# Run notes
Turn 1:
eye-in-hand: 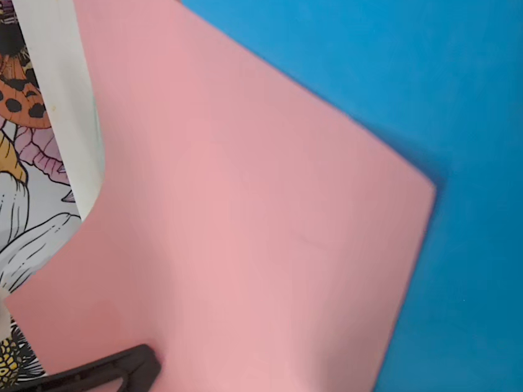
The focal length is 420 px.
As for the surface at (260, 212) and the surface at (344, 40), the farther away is the surface at (260, 212).
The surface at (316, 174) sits 3.0 inches from the camera.
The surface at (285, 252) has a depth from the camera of 3.7 inches.
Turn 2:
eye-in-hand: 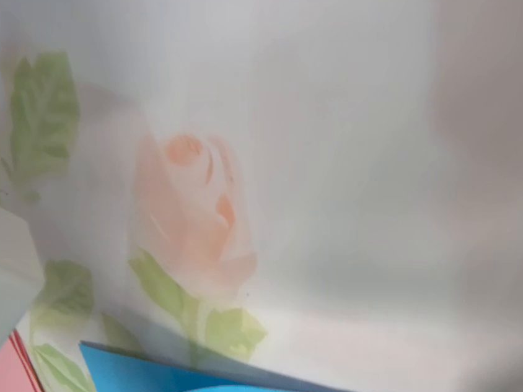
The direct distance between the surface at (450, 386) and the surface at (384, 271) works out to 1.3 inches.
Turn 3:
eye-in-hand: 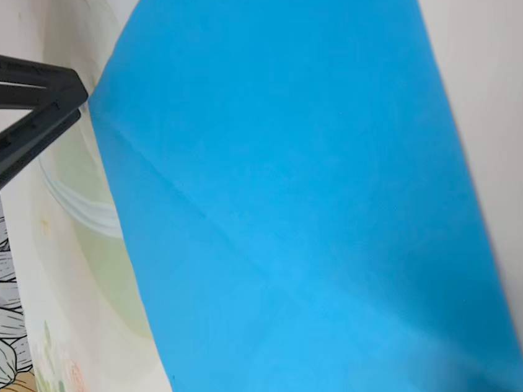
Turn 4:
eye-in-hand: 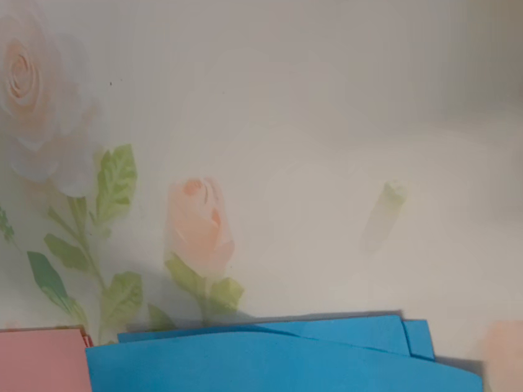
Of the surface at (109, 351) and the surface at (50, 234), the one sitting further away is the surface at (50, 234).
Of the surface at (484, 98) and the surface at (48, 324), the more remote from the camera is the surface at (48, 324).
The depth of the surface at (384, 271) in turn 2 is 3.7 inches.
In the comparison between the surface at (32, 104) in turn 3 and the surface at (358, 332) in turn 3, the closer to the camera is the surface at (358, 332) in turn 3.
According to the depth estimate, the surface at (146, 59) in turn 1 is 4.9 inches from the camera.
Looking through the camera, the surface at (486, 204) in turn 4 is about 5.2 inches away.
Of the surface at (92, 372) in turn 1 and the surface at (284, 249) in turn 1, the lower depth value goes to the surface at (284, 249) in turn 1.
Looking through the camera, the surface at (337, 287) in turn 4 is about 6.9 inches away.
